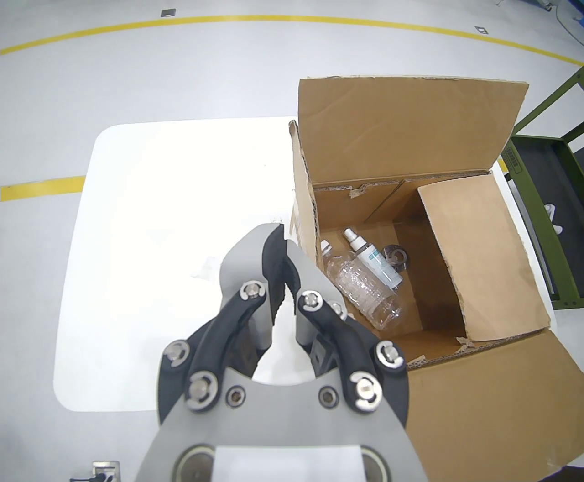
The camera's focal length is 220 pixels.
How far from the camera would you say the spot at pixel (77, 250) is?
It's roughly 403 mm from the lens.
Who is nearer to the camera, the spot at pixel (289, 162) or the spot at pixel (462, 67)?
Pretty sure it's the spot at pixel (289, 162).
If you stretched a string from the spot at pixel (419, 36) straight to the spot at pixel (195, 185), how long would it be?
It's about 2408 mm.
